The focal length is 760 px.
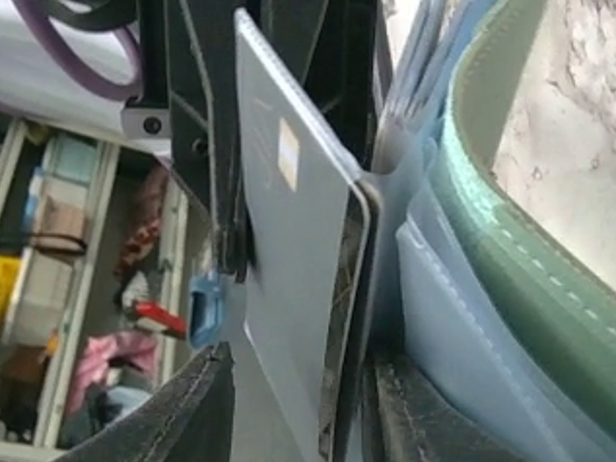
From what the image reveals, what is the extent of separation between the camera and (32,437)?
2.25 metres

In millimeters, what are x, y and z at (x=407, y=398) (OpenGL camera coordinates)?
(14, -24, -107)

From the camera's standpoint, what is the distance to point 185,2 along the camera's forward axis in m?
0.19

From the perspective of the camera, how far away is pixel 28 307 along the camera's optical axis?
236.5 centimetres

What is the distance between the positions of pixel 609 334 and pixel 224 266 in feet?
0.29

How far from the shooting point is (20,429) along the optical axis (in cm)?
229.4

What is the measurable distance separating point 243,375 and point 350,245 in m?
0.73

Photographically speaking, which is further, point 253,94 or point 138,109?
point 138,109

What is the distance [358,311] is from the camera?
122 millimetres

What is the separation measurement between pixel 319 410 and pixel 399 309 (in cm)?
3.3

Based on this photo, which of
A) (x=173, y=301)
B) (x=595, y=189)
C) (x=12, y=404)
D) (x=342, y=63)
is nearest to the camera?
(x=342, y=63)

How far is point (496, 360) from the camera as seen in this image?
0.340ft

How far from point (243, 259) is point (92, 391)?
7.276ft

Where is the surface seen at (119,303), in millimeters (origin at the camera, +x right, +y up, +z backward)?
(-658, -256, -2681)

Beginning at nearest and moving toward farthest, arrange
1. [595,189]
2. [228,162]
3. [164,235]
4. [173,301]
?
[228,162], [595,189], [173,301], [164,235]

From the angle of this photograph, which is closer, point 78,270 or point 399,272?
point 399,272

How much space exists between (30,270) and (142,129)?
2.34m

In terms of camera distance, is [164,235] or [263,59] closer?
[263,59]

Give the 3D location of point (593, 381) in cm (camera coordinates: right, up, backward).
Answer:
(4.0, -2.1, -10.4)

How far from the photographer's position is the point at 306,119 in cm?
12.2

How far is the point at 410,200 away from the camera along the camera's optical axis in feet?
0.40

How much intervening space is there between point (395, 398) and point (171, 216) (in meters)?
2.85

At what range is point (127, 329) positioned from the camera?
8.188 feet
